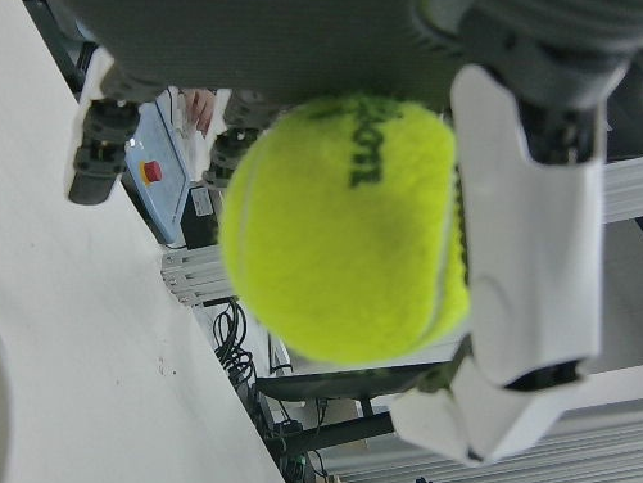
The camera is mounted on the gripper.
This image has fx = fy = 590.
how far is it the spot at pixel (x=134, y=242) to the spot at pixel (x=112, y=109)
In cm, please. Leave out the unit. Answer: 45.4
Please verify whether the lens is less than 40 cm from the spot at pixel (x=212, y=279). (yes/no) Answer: no
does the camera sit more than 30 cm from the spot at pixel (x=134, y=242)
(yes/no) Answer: yes
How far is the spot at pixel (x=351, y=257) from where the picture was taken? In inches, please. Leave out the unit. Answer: 4.2
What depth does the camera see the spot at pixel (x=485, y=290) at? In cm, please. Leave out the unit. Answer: 8.3
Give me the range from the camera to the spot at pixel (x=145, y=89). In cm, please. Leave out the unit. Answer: 13.5
